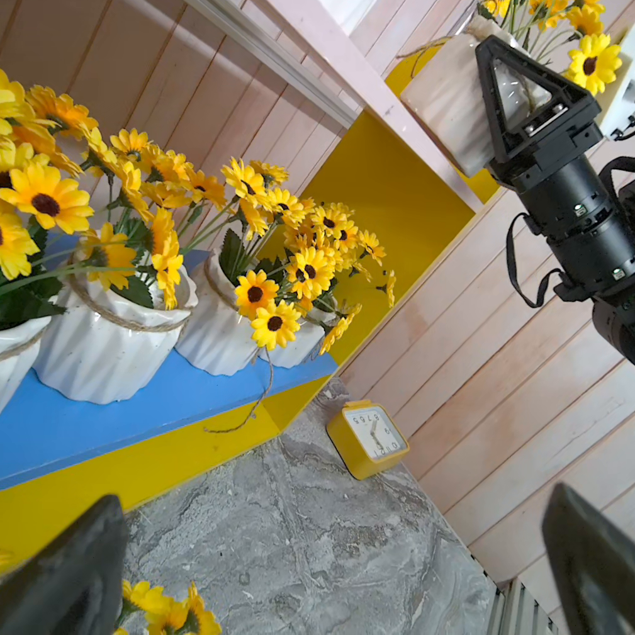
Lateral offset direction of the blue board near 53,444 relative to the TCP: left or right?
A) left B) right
A

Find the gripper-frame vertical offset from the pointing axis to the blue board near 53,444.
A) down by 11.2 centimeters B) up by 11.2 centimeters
A

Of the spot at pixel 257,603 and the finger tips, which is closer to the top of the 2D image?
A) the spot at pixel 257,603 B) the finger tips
B

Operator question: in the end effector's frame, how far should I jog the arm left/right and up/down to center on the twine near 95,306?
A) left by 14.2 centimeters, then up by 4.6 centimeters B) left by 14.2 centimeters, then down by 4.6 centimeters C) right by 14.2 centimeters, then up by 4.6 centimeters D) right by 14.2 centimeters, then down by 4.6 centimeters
B

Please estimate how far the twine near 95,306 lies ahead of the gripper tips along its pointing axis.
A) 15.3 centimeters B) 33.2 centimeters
A

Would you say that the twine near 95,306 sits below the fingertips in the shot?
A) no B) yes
A

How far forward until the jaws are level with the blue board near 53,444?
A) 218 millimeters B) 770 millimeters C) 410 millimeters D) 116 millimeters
D

